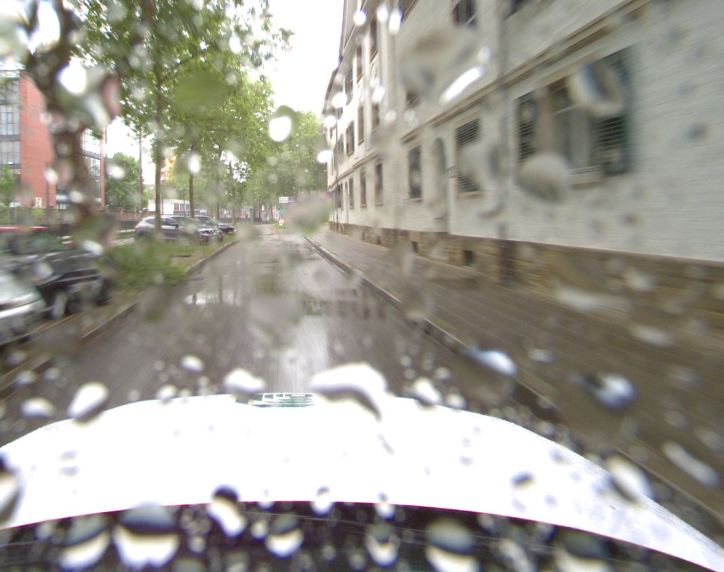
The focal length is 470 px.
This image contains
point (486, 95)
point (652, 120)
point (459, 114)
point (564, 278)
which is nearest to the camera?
point (652, 120)

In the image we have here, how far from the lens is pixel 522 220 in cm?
915

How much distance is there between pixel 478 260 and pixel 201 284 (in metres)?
6.40

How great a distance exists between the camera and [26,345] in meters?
4.51

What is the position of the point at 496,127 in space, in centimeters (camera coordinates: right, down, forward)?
(259, -313, 970)

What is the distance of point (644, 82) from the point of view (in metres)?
6.10

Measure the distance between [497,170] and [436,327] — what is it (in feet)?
15.5

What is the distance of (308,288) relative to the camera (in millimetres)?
10288

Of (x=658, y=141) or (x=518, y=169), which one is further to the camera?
(x=518, y=169)

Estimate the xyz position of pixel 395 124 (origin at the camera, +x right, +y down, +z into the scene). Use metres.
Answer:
(1.12, -5.63, 16.61)

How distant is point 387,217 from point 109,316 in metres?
12.5

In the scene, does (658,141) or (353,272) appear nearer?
(658,141)

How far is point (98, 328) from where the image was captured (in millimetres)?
6567

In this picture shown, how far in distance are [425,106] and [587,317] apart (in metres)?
8.80

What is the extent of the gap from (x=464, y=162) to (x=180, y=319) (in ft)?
24.2

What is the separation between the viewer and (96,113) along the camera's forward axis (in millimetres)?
10768

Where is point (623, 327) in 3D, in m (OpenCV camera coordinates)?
(2.87, 0.41, 6.19)

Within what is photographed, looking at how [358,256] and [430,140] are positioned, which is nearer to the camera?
[430,140]

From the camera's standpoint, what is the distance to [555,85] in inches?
307

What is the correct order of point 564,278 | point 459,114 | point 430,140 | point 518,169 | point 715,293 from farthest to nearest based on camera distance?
point 430,140
point 459,114
point 518,169
point 564,278
point 715,293

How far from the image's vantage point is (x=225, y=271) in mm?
13796

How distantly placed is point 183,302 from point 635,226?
7307mm

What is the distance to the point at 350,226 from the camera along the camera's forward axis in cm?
2726
